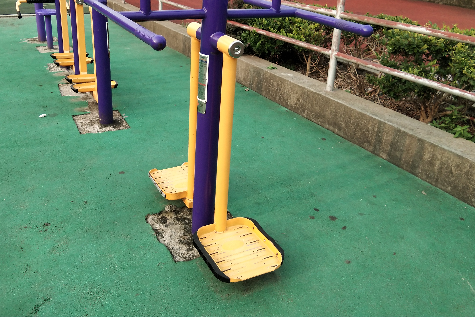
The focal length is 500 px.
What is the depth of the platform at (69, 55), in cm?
544.8
